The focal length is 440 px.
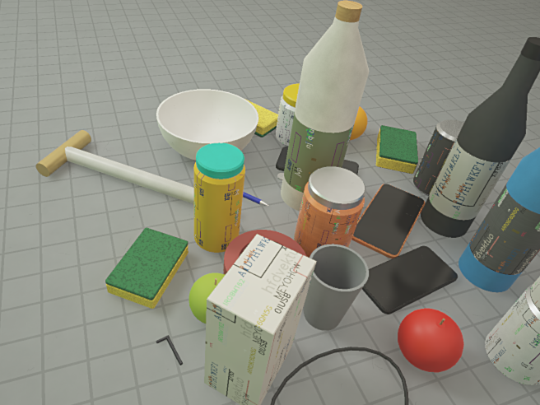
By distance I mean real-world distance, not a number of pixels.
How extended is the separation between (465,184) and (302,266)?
34.6 cm

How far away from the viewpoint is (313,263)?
424 mm

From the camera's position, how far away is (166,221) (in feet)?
2.17

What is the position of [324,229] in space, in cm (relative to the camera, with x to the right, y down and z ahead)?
(7.2, 3.6, 58.7)

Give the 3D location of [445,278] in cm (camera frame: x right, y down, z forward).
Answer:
(24.8, 10.8, 63.4)

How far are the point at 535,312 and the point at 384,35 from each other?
105.1 centimetres

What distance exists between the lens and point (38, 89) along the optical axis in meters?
0.90

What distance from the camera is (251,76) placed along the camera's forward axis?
41.21 inches

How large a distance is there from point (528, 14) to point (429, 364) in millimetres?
1612

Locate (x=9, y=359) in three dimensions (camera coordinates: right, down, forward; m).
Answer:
(-0.293, 0.176, 0.477)

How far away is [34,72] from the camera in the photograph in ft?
3.12

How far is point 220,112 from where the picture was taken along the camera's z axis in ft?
2.77

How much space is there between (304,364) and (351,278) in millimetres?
117

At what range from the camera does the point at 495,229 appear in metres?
0.59

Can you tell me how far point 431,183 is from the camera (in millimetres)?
762

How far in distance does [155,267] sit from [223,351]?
0.620ft

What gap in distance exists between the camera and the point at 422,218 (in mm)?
730

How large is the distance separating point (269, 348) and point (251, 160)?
1.540 feet
